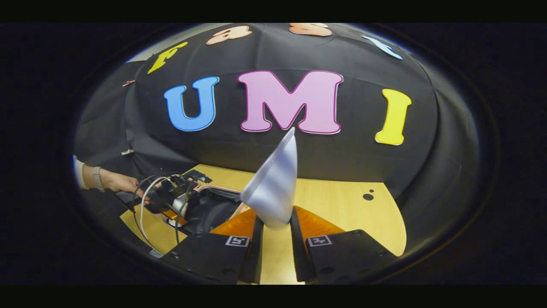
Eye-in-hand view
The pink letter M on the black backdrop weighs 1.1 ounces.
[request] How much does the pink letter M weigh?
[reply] The pink letter M weighs 1.1 ounces.
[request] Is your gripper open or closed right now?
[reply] Partly open, fingers apart
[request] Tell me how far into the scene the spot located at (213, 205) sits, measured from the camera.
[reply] 44.5 cm.
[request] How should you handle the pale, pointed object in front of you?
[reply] Grip it gently and keep it steady so it isn't crushed or dropped.
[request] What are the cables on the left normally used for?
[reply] They are normally used to carry power or data between devices.
